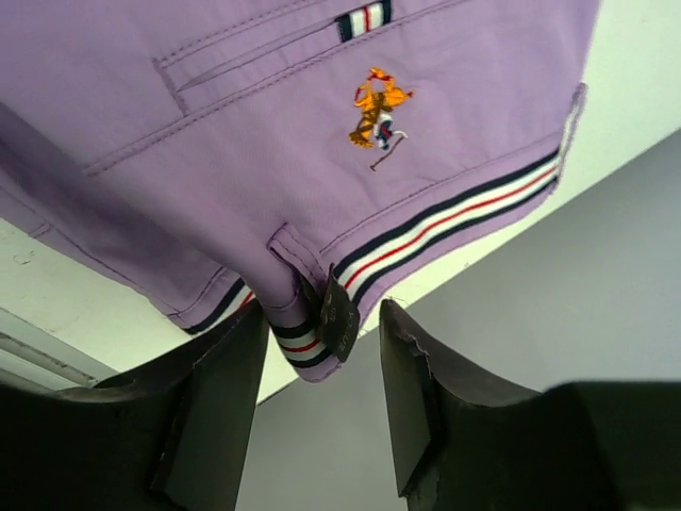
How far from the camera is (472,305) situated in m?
0.315

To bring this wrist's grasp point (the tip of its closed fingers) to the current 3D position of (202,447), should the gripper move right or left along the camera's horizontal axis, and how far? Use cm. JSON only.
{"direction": "left", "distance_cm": 2.0}

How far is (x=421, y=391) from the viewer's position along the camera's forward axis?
7.5 centimetres

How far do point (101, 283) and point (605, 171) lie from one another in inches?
12.37

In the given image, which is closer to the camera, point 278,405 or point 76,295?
point 76,295

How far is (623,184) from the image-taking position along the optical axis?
1.015ft

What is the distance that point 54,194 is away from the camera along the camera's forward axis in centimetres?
14.3

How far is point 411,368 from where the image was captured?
8.6 centimetres

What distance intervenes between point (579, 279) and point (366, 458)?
198 millimetres

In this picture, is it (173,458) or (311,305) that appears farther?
(311,305)

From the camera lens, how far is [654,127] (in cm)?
27.7

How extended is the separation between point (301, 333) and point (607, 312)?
23.5 cm

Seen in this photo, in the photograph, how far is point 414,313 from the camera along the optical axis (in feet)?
1.041

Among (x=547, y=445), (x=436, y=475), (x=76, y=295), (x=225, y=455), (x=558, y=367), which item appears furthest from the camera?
(x=558, y=367)

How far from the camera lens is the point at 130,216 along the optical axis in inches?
6.25

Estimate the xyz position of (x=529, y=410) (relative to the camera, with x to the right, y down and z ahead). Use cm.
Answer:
(1.8, 1.4, 4.0)

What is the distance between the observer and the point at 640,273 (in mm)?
288

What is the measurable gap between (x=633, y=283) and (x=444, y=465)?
29.3 centimetres

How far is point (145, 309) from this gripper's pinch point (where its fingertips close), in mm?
96

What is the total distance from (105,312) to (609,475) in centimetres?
20.1

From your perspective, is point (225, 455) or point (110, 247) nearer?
point (225, 455)

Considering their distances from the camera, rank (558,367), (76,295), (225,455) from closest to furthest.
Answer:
(225,455) → (76,295) → (558,367)

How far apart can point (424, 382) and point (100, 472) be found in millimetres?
52

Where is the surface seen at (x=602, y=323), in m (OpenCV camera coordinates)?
(0.176, 0.041, 0.278)

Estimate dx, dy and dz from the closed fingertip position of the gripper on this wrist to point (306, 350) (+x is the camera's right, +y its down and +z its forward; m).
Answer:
(-0.006, 0.016, 0.005)

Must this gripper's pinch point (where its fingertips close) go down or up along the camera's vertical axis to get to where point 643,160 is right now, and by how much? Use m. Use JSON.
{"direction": "up", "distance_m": 0.091}

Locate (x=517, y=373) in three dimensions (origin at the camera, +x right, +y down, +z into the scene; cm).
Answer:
(12.0, 7.6, 28.2)
